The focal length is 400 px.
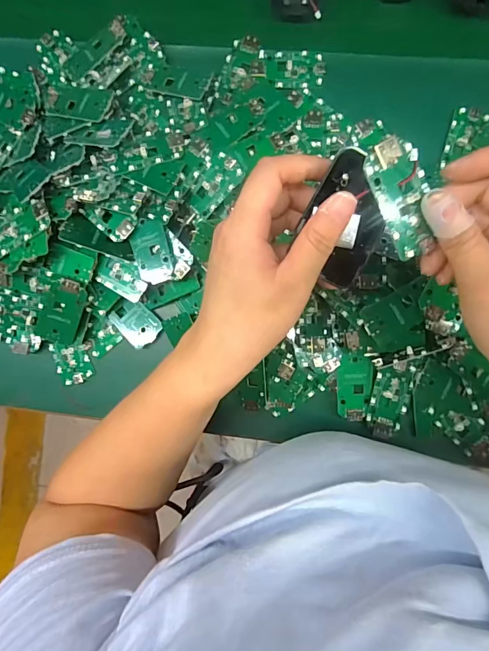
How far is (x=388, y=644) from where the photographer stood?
143mm

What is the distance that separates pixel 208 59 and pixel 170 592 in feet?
1.284

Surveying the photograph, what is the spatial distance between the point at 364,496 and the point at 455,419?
175 mm

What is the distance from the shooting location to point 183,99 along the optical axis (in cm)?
33.8

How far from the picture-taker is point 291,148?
1.052 ft

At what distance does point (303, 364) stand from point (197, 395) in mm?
125

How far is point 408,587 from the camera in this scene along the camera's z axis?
161mm

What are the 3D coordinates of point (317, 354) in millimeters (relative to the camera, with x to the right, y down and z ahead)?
(60, 23, 325)

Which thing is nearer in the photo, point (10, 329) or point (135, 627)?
point (135, 627)

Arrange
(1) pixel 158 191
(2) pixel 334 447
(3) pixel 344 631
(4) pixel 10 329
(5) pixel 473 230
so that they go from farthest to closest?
(4) pixel 10 329, (1) pixel 158 191, (2) pixel 334 447, (5) pixel 473 230, (3) pixel 344 631

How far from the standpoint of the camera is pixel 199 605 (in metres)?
0.158

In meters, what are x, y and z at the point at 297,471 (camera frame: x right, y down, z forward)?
(0.030, 0.081, 0.225)

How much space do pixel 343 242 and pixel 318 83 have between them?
0.200m

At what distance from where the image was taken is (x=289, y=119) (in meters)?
0.327

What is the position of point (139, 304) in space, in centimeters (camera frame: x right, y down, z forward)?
(-9.3, -2.0, 36.0)

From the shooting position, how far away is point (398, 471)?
0.225 meters

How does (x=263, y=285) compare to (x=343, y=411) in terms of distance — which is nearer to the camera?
(x=263, y=285)

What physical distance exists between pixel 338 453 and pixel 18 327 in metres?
0.295

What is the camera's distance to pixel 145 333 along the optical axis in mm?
360

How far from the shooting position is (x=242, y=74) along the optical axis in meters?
0.345

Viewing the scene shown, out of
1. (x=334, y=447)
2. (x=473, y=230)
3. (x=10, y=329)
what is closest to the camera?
(x=473, y=230)

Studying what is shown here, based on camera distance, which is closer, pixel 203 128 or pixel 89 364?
pixel 203 128

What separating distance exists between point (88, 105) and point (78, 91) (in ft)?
0.069
